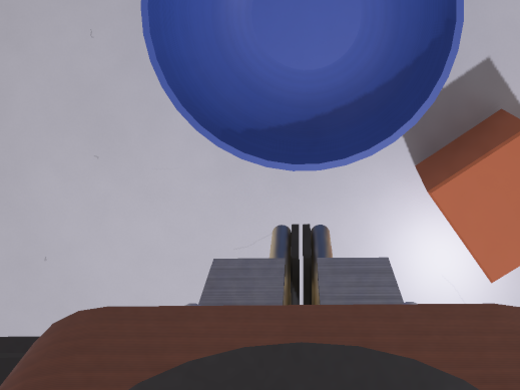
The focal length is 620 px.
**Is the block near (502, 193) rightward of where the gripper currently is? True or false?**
True

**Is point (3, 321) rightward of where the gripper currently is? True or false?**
False

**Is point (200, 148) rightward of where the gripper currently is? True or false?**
False

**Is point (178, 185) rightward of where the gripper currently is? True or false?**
False

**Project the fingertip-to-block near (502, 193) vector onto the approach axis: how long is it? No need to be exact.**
0.10 meters

